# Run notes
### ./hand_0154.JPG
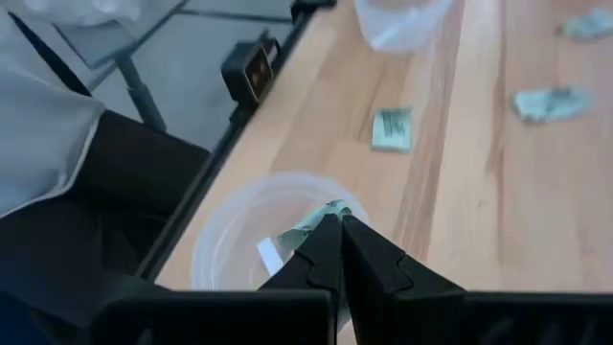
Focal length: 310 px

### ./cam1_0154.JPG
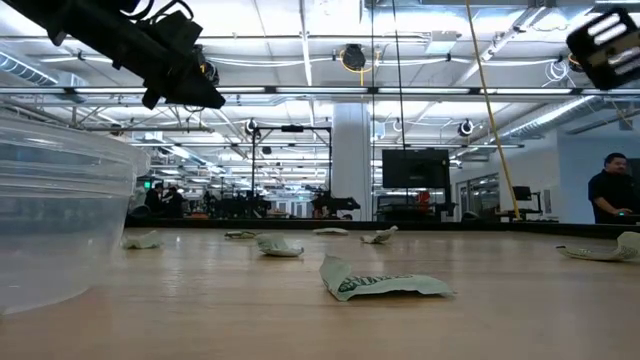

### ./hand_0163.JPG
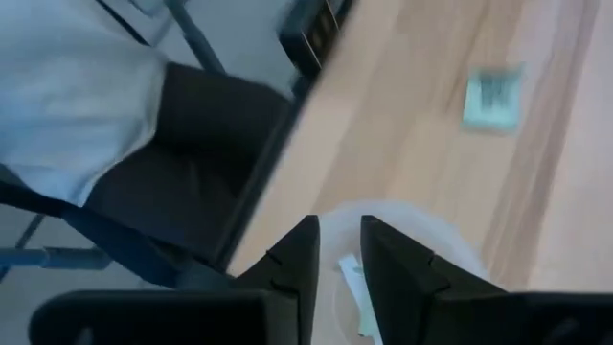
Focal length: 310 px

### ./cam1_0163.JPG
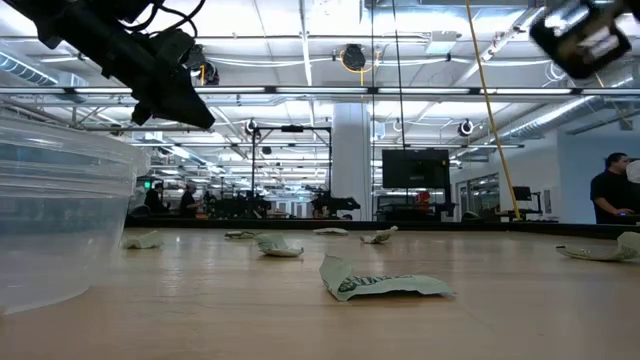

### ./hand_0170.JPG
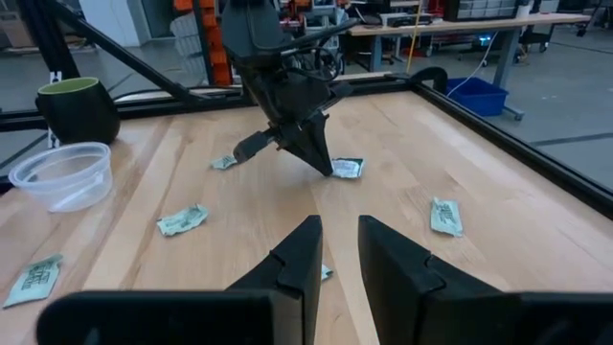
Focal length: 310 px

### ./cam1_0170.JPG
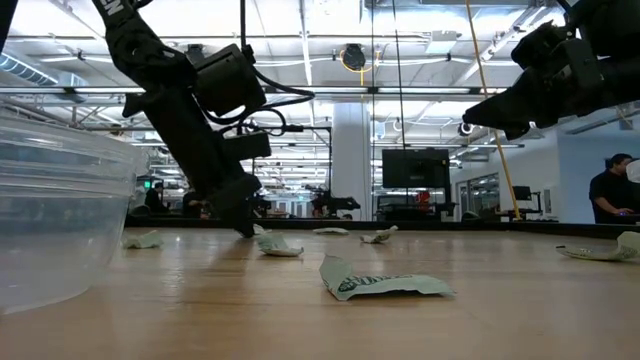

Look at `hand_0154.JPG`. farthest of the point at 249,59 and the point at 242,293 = The point at 249,59.
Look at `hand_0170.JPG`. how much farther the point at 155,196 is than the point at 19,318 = 0.144 metres.
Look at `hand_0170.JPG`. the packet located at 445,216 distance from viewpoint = 0.342 metres.
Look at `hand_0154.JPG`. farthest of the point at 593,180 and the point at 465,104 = The point at 465,104.
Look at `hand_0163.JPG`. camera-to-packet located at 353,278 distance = 0.205 metres.
